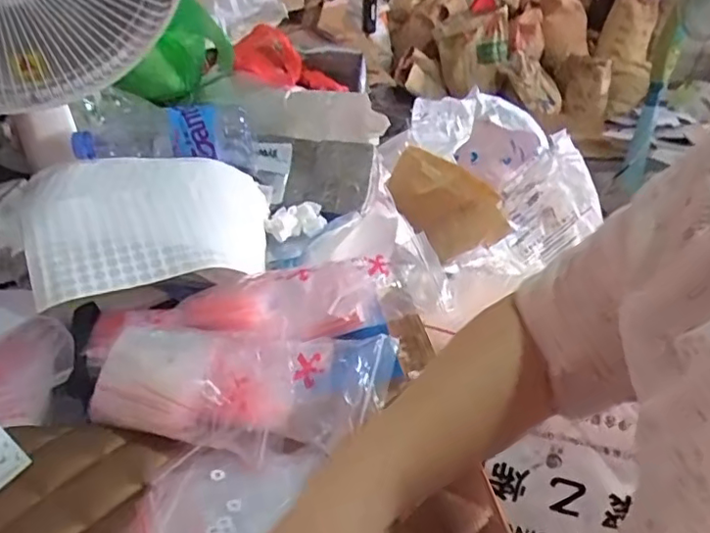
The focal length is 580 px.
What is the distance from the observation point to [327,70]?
39.91 inches

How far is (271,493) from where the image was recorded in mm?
404

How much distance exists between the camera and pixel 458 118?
1597 mm

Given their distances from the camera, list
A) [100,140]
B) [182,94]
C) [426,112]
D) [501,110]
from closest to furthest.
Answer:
[100,140], [182,94], [426,112], [501,110]

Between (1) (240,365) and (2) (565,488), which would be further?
(2) (565,488)

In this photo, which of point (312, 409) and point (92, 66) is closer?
point (312, 409)

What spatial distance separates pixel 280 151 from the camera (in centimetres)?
70.3

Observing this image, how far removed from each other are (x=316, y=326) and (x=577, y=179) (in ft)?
4.616

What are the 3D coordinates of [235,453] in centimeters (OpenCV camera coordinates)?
(-8.7, 13.5, 42.3)

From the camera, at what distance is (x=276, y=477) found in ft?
1.362

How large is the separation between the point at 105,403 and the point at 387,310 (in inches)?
9.76

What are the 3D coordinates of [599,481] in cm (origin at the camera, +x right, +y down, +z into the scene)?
(29.5, 25.9, 70.3)

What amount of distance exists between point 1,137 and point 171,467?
1.758 ft

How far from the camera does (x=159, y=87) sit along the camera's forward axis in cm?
81.3

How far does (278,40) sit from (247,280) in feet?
1.719

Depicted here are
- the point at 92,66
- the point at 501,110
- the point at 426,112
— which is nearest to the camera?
the point at 92,66

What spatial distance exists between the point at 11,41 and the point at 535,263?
1.415 metres

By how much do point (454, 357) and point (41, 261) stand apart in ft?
1.181

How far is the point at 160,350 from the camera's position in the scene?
0.456 metres

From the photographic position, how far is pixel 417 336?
22.05 inches

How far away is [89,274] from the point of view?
1.614 ft

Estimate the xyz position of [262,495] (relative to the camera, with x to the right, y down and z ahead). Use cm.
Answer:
(-6.4, 15.8, 40.3)

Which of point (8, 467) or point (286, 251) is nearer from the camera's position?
point (8, 467)
